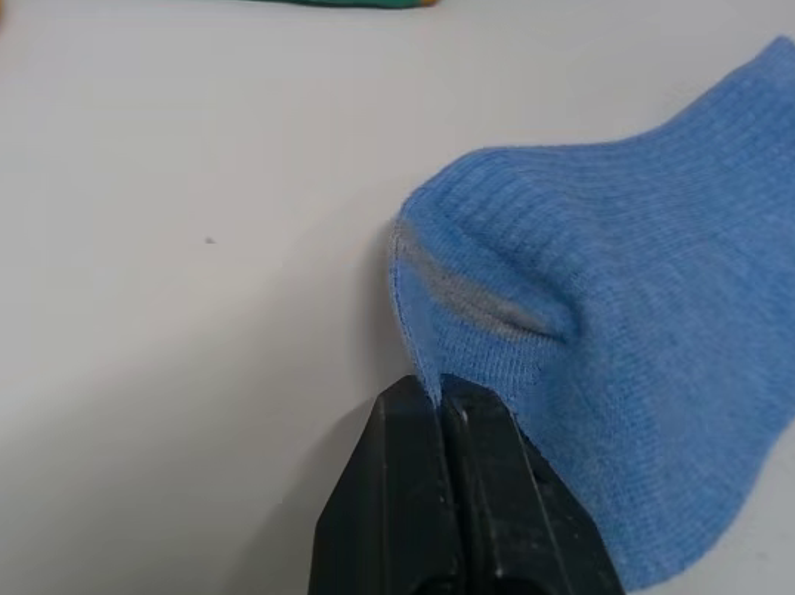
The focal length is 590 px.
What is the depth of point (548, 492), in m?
0.067
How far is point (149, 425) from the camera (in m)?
0.091
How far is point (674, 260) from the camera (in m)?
0.120
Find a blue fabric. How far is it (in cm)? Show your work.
Pixel: (645, 290)
Opposite edges: (602, 144), (737, 509)
Size in the image = sqrt((737 - 602)^2 + (509 - 144)^2) = 389 px
Physical size ≈ 8.0 cm
Depth = focal length * physical size / size in the image = 590 * 8.0 / 389 = 12.1 cm
